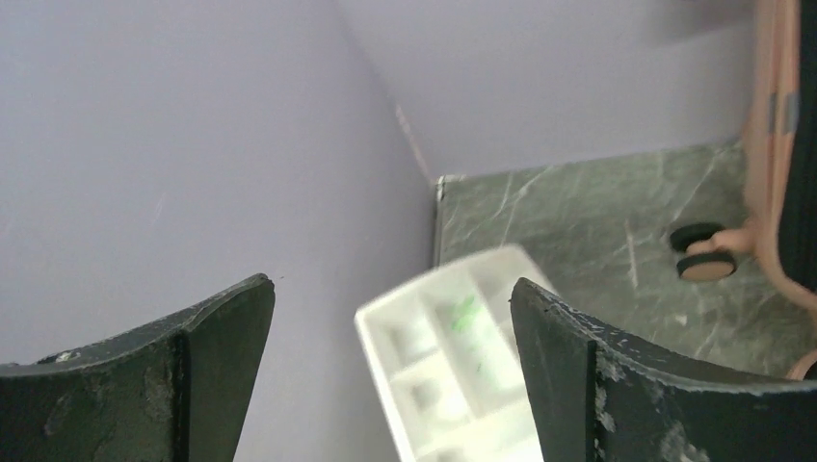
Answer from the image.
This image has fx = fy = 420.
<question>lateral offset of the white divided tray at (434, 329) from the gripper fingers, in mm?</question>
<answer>30mm right, approximately.</answer>
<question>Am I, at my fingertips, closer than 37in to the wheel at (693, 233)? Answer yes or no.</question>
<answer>Yes.</answer>
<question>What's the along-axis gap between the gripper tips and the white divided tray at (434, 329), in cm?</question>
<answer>About 9.0cm, forward only.</answer>
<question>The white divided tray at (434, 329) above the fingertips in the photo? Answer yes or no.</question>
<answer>No.</answer>
